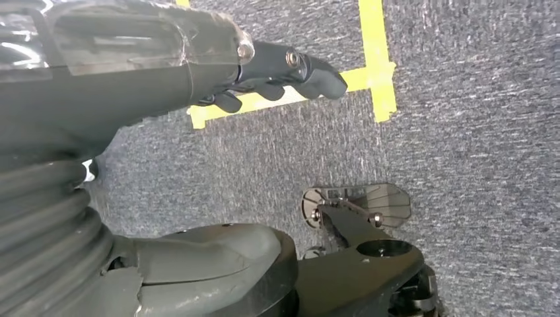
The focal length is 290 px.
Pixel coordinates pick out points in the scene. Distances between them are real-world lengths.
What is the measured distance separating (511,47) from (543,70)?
0.187 ft

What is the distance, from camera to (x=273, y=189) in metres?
0.609

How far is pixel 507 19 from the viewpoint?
0.435 meters

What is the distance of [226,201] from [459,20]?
56.1cm

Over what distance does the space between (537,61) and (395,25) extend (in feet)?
0.708

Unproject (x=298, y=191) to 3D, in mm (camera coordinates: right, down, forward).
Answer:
(37, 74, 592)

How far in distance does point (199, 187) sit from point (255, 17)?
397 millimetres

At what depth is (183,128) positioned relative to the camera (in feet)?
2.217

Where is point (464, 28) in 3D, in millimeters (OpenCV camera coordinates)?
(297, -207, 455)

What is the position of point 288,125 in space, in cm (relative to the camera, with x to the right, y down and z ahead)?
(1.7, -6.3, 57.9)

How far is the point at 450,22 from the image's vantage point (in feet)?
1.514

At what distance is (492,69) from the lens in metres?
0.449

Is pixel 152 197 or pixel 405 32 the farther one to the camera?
pixel 152 197

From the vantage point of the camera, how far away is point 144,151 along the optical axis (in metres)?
0.731

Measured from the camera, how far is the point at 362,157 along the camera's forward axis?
535 mm

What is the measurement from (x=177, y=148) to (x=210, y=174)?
107mm

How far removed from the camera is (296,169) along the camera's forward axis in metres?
0.584

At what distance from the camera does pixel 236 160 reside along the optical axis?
2.076 ft

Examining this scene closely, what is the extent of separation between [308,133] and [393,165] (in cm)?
17.0
